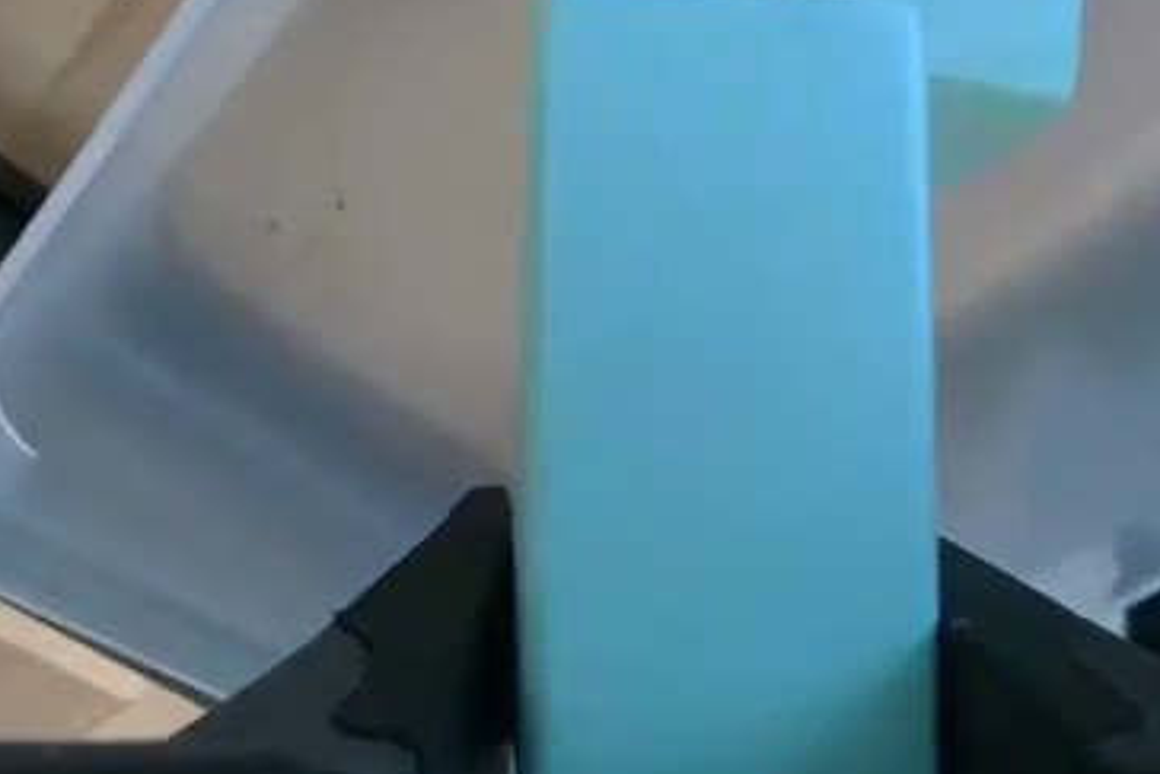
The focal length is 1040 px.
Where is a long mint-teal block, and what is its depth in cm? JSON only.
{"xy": [725, 495], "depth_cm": 7.4}
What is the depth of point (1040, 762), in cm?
6.0
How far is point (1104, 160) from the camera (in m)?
0.165
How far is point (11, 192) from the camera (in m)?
0.162
